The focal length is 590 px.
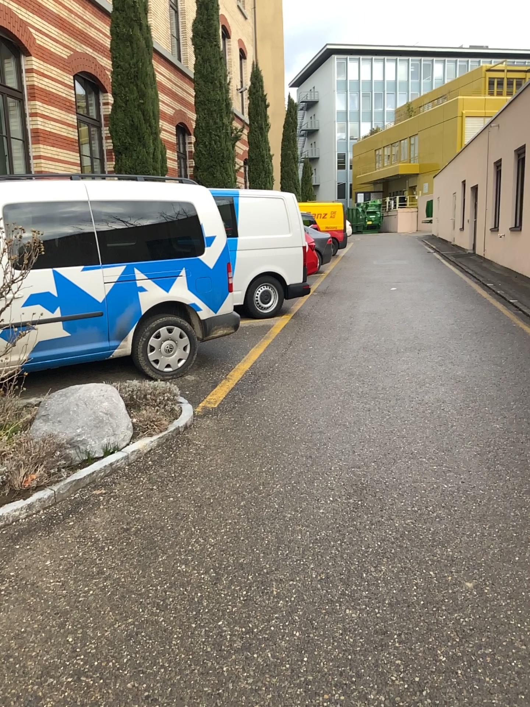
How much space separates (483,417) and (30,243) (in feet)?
11.2

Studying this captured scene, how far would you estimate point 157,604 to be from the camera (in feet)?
7.79

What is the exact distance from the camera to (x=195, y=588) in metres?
2.47

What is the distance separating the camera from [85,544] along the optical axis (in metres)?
2.82

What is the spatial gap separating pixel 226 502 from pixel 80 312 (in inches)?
95.5

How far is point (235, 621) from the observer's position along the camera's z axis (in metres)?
2.28

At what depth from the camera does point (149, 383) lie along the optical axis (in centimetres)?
471

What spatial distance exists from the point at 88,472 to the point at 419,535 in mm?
1920

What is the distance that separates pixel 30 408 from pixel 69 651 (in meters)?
1.93

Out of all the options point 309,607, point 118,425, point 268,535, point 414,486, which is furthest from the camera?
point 118,425

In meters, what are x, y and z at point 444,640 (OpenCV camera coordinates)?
(0.67, 1.09, 2.17)

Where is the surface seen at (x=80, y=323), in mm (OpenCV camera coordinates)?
(-1558, -192, 4980)

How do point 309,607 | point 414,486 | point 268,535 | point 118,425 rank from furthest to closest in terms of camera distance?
point 118,425
point 414,486
point 268,535
point 309,607

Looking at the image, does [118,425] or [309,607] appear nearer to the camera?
[309,607]

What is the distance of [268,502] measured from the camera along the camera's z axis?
3.21m

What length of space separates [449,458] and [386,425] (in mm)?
635

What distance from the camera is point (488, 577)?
8.27ft

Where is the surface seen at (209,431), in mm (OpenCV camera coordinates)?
(-390, 614, 4238)

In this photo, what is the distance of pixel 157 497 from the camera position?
3273mm

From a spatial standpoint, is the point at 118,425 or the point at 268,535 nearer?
the point at 268,535

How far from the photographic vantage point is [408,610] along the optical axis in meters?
2.33

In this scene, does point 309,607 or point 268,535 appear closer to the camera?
point 309,607

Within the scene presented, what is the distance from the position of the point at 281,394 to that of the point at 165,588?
2615 mm
